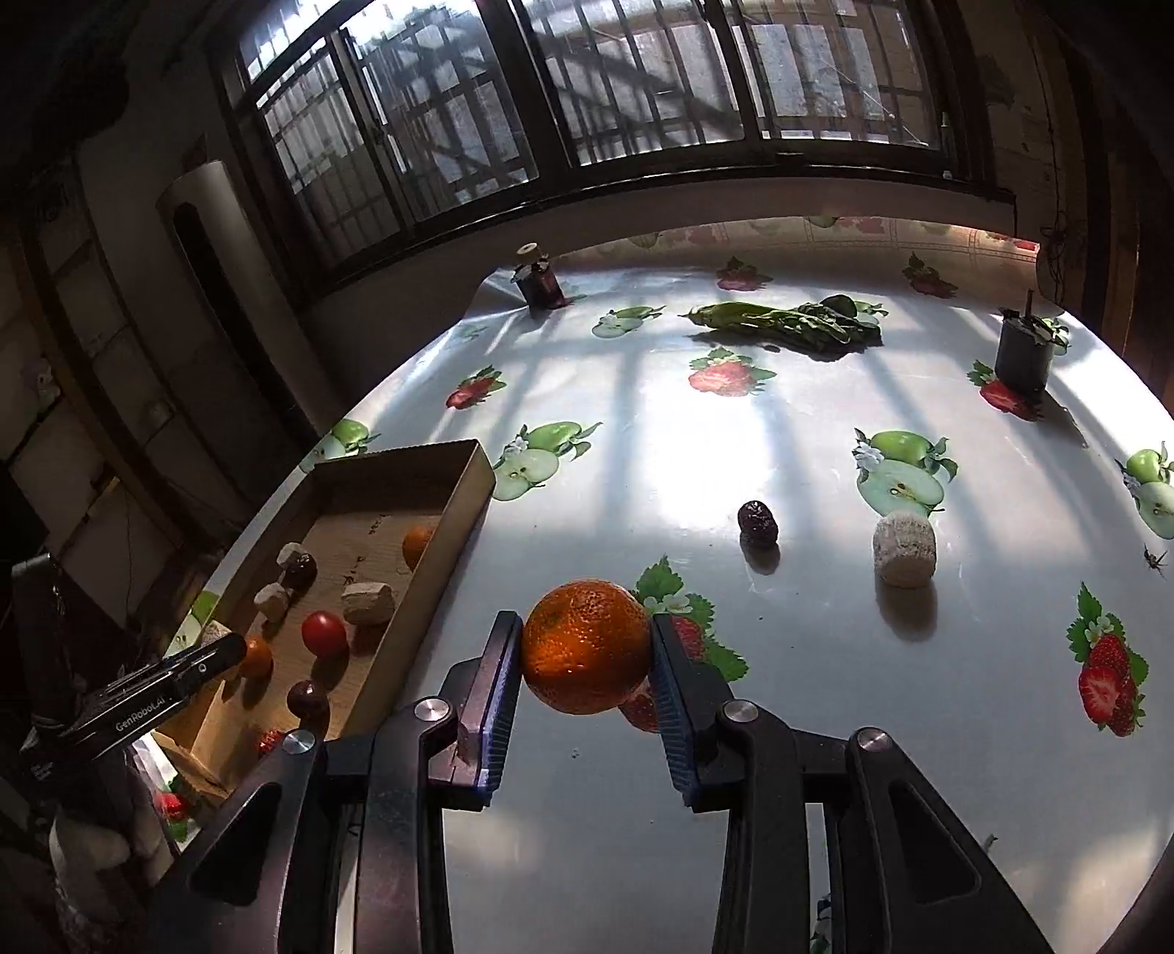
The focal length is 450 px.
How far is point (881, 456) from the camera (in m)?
0.244
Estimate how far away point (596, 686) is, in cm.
10.1
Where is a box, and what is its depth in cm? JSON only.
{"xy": [352, 508], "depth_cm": 37.0}
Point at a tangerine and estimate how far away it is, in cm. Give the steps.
Position in the image: (585, 637)
Edges: (521, 647), (651, 647)
Apparent size = 651 - 521 = 130 px
Physical size ≈ 3.2 cm
Distance = focal length * physical size / apparent size = 450 * 3.2 / 130 = 11.1 cm
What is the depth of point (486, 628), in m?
0.242
